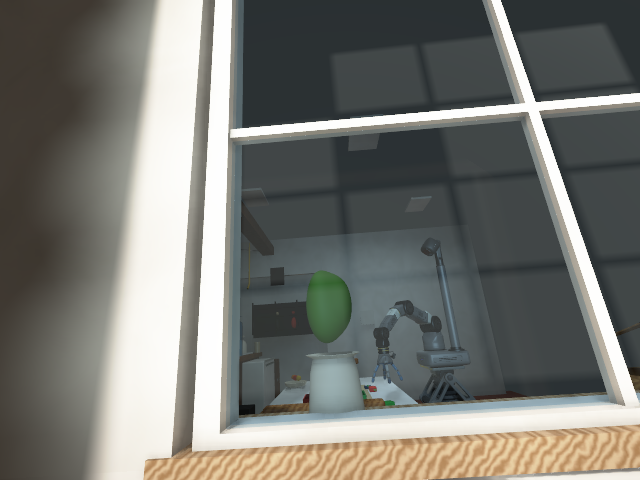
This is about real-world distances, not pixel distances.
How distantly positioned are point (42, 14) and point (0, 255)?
34.50 inches

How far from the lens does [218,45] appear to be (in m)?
1.019

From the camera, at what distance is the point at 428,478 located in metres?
0.599

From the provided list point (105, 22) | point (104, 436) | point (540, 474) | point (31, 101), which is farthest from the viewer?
point (105, 22)

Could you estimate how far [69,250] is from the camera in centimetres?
79.1

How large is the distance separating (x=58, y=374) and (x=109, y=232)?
346mm

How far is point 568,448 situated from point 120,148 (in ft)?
4.229

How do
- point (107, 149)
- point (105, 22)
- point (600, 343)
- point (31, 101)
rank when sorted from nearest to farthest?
point (600, 343)
point (107, 149)
point (31, 101)
point (105, 22)

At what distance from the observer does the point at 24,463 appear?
650 mm

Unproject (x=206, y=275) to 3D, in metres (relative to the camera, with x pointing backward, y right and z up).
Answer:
(-0.784, -0.291, -0.091)

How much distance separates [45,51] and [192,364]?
1.130m

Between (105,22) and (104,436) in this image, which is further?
(105,22)

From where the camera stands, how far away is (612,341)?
71.0cm

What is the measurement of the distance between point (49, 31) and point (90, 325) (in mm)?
1029

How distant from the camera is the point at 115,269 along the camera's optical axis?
770mm

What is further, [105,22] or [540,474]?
[105,22]

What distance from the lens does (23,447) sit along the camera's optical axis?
659mm

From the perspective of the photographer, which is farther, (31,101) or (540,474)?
(31,101)

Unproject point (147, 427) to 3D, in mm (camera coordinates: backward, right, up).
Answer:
(-659, -372, -404)

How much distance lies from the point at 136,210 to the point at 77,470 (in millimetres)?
589

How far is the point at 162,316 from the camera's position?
729mm

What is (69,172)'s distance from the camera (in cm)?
86.3

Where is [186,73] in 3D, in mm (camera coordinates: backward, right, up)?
(-951, -415, 518)
